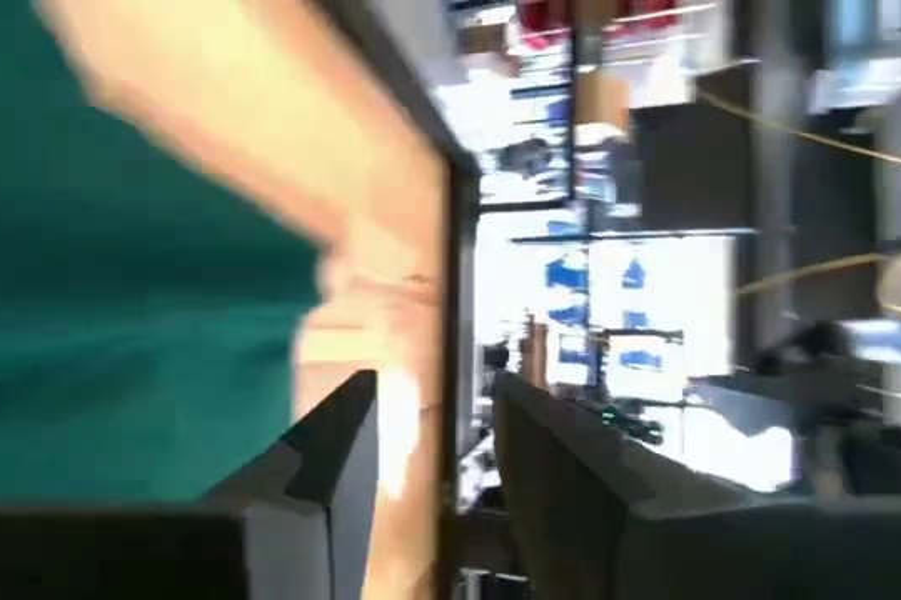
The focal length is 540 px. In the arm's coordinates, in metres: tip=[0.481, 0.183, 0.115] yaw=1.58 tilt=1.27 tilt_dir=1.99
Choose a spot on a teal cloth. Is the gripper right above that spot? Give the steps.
Teal cloth: pixel (54, 300)
Going straight down, the gripper lands at: (49, 382)
Error right in the image ~ 0.000 m
Error up in the image ~ 0.023 m
Image right, in the arm's axes = (cos(yaw), sin(yaw)) = (cos(1.58), sin(1.58)) = (-0.009, 1.000)
Image up, in the arm's axes = (-sin(yaw), cos(yaw)) = (-1.000, -0.009)
Move = error right * image right + error up * image up = 0.000 * (-0.009, 1.000) + 0.023 * (-1.000, -0.009) = (-0.023, 0.000) m
Target = tip + move = (0.481, 0.183) + (-0.023, 0.000) = (0.458, 0.183) m
Length of the move = sqrt((-0.023)**2 + 0.000**2) = 0.023 m
Lined up (within 0.02 m)? 0.023 >= 0.02, so no
